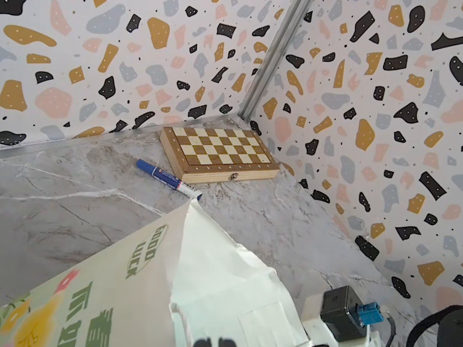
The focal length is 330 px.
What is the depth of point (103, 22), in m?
0.50
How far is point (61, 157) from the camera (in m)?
0.54
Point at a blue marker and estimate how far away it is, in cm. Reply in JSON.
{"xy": [152, 170], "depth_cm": 58.7}
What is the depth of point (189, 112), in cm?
77.7
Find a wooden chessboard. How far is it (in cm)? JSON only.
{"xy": [207, 154], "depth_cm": 65.2}
